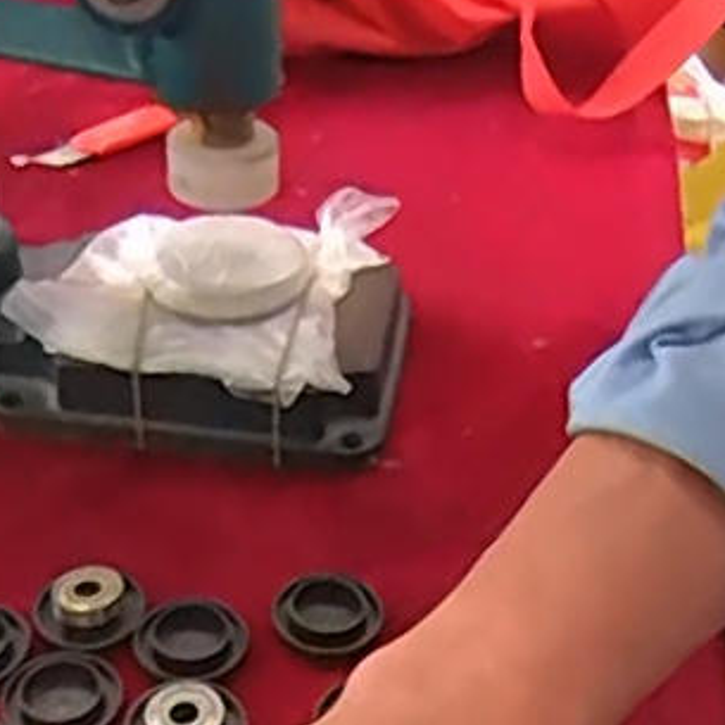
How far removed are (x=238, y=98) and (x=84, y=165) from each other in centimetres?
24.0

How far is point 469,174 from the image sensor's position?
26.54 inches

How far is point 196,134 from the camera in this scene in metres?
0.46

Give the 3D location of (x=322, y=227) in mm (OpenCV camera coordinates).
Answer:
(-16, -55, 539)

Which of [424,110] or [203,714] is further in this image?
[424,110]

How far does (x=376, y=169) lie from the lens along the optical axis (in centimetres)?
67.3

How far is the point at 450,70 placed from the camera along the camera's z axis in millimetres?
795

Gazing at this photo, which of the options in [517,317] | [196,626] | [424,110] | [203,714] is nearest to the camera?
[203,714]

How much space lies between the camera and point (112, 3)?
40.4 cm

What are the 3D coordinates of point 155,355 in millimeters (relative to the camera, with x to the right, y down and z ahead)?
(-73, -2, 466)

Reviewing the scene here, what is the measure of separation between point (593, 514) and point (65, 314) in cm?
21.8

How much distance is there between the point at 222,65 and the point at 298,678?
0.20 m

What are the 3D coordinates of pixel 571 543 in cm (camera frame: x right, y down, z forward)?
(5.3, 4.6, 33.2)

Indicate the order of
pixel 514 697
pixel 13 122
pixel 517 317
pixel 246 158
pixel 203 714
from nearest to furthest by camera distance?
pixel 514 697 → pixel 203 714 → pixel 246 158 → pixel 517 317 → pixel 13 122

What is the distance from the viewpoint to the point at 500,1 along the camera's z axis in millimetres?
738

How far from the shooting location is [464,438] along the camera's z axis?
49.2 cm

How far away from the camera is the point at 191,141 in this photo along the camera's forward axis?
18.14 inches

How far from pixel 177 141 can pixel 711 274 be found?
18.6 cm

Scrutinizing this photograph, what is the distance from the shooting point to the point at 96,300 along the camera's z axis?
0.49m

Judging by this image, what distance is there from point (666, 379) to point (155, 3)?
192mm

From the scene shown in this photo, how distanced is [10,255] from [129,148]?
0.18 m

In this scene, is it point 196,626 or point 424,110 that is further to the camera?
point 424,110

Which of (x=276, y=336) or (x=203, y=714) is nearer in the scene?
(x=203, y=714)
